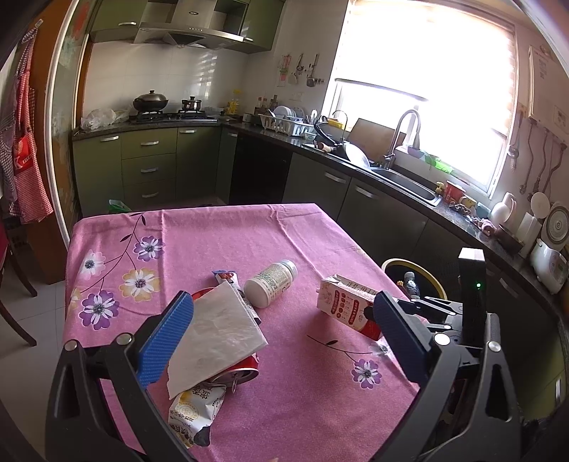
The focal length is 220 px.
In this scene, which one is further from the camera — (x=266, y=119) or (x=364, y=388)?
(x=266, y=119)

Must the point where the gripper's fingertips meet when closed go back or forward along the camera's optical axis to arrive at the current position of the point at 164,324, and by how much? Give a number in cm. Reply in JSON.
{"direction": "back", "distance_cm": 5.2}

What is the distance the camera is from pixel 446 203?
0.944 m

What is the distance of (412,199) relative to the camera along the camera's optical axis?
0.784 metres

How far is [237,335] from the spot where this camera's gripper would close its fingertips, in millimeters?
99

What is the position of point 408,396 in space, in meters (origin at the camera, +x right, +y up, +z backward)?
(0.180, -0.234, -0.206)

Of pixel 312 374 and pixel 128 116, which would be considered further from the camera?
pixel 128 116

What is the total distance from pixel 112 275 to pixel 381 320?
38.5 cm

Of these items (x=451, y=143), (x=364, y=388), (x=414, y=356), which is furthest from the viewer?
(x=451, y=143)

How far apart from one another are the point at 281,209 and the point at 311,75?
1681 mm

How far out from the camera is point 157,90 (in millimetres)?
1494

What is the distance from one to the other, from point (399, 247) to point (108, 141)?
1.941 meters

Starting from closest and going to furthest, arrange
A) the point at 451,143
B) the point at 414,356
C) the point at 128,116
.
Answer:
the point at 414,356 → the point at 451,143 → the point at 128,116

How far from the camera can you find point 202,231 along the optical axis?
0.439m

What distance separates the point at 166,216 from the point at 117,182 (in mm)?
1404

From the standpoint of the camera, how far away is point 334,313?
0.295 meters

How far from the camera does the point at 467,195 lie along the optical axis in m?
0.912

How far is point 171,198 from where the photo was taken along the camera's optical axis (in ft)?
5.677

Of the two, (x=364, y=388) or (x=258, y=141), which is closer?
(x=364, y=388)

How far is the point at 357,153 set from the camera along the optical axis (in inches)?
46.58

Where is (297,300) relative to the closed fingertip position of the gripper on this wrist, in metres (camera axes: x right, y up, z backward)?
(0.025, -0.075, -0.212)

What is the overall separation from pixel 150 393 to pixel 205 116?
2.082m

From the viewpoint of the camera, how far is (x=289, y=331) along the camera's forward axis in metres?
0.290

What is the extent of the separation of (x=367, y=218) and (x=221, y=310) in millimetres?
901

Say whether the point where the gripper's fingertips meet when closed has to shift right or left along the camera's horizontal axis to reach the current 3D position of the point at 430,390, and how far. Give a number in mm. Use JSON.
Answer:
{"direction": "right", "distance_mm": 44}

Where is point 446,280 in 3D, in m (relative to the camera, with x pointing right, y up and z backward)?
(0.704, -0.206, -0.729)

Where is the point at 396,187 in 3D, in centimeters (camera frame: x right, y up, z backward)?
(50.7, 20.2, -86.4)
